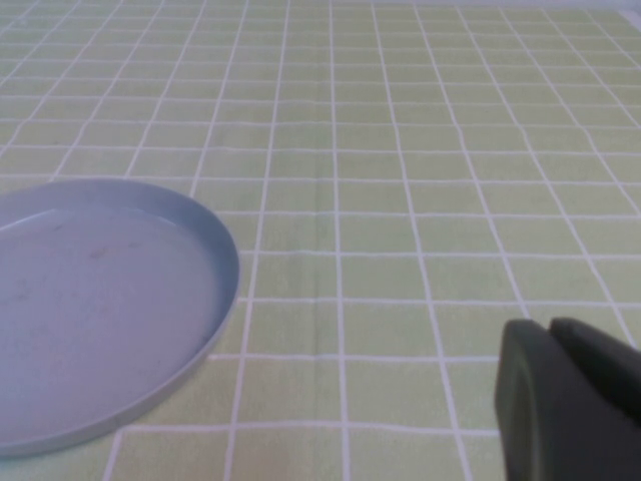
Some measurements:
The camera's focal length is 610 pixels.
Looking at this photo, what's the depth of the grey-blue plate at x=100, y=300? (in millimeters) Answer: The grey-blue plate at x=100, y=300 sits about 336 mm away.
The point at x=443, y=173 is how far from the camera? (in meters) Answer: Estimated at 0.444 m.
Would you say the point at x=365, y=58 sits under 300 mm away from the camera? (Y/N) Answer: N
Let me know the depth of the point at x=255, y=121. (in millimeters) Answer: It's 504 mm away.
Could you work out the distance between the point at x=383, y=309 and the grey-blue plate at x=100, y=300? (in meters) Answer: About 0.155 m.
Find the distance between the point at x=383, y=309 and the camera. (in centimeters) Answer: Roughly 33.4 cm from the viewpoint.
